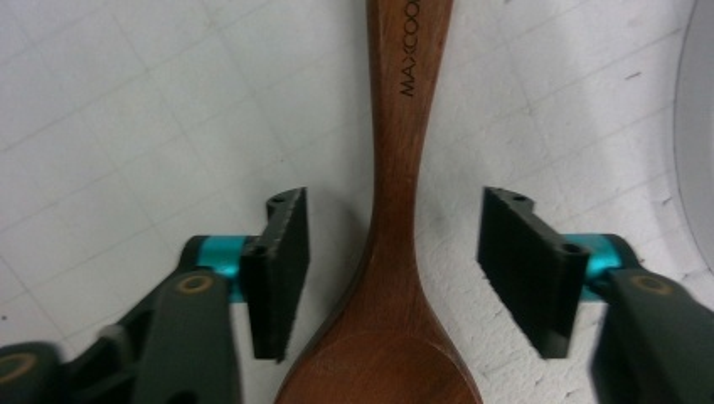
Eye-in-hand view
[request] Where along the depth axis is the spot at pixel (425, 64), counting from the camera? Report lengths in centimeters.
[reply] Roughly 8.4 cm.
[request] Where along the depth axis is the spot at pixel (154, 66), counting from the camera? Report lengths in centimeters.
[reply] Roughly 10.3 cm.
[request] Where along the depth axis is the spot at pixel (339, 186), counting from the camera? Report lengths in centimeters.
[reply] Roughly 11.2 cm.
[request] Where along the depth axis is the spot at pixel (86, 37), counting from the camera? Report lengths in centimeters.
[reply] Roughly 10.1 cm.
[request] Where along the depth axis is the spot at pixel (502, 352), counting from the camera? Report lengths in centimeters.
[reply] Roughly 12.6 cm.
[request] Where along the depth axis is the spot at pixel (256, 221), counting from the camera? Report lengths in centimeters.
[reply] Roughly 11.4 cm.
